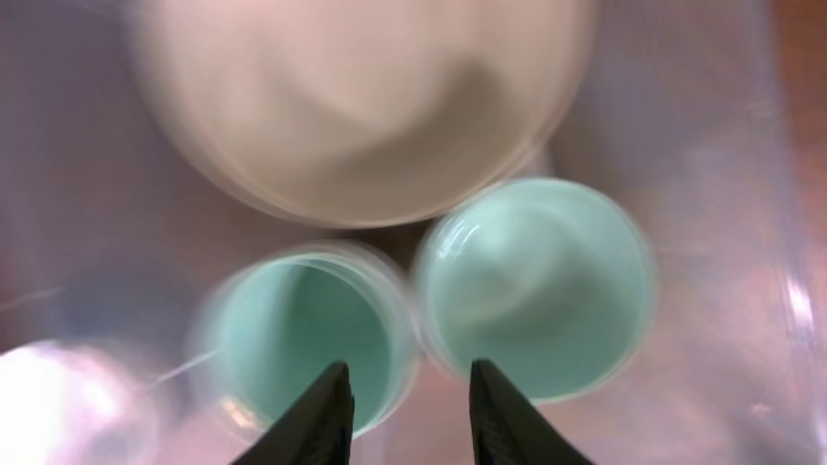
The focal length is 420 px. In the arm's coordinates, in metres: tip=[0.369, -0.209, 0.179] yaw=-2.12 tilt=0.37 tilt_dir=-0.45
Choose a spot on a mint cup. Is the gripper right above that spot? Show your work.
Mint cup: at (535, 270)
Where the gripper would land: (424, 264)
Error right in the image ≈ 0.071 m
Error up in the image ≈ -0.005 m
Image right, in the arm's axes = (cos(yaw), sin(yaw)) = (cos(-2.12), sin(-2.12)) = (-0.522, -0.853)
Image up, in the arm's axes = (-sin(yaw), cos(yaw)) = (0.853, -0.522)
Move = error right × image right + error up × image up = 0.071 × (-0.522, -0.853) + (-0.005) × (0.853, -0.522) = (-0.041, -0.058) m
Target = tip + move = (0.369, -0.209) + (-0.041, -0.058) = (0.328, -0.267) m
Distance to move = √((-0.041)² + (-0.058)²) = 0.071 m
Lined up (within 0.02 m)? 0.071 ≥ 0.02, so no
